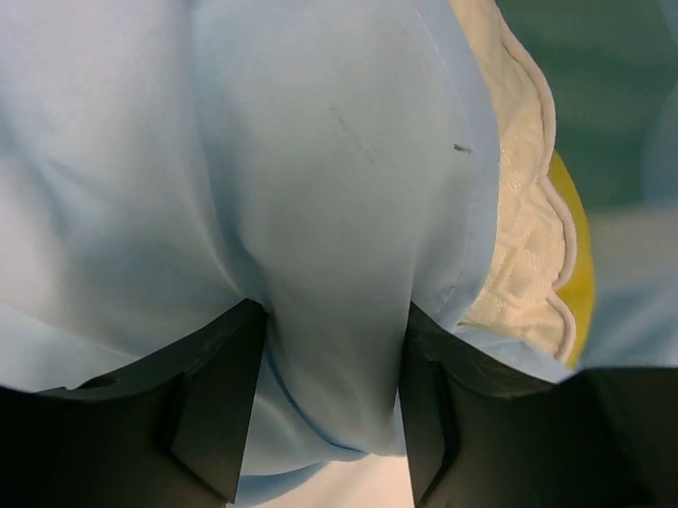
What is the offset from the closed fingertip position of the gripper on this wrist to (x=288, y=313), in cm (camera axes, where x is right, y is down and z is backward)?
(-1.1, 0.1, 1.8)

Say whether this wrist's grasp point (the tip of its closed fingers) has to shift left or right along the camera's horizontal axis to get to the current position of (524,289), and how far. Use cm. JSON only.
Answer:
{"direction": "right", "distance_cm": 7.3}

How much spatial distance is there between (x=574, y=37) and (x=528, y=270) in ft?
0.37

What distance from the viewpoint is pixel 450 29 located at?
0.354ft

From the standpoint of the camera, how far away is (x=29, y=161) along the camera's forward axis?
12.5cm

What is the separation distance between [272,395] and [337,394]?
0.03m

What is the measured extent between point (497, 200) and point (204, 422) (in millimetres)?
102

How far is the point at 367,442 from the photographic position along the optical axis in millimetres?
143

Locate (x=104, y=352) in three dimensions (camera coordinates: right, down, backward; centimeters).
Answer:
(-8.6, 3.4, -14.9)

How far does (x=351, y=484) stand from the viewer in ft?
0.87

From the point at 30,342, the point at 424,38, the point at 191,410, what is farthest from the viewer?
the point at 30,342

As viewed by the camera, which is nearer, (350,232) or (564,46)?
(350,232)

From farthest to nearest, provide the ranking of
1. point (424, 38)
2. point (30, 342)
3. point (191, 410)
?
point (30, 342)
point (424, 38)
point (191, 410)

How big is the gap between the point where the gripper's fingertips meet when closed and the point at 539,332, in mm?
86

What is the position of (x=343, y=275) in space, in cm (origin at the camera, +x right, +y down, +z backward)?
(0.1, 0.5, -12.2)

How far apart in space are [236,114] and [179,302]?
65 mm

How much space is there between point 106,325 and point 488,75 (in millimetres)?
150

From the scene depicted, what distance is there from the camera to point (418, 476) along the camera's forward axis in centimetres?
9.2

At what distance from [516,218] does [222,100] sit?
0.10 m

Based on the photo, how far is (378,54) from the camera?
10.7cm

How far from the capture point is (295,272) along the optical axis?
124mm

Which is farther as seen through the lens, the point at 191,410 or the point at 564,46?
the point at 564,46

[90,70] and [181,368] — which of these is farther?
[90,70]

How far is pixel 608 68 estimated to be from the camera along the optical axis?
0.610 feet

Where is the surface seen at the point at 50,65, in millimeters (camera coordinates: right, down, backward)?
(-81, -54, -114)

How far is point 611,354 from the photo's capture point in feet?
0.81

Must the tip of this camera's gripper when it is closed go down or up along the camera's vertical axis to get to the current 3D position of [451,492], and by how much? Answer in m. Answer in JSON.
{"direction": "down", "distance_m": 0.025}
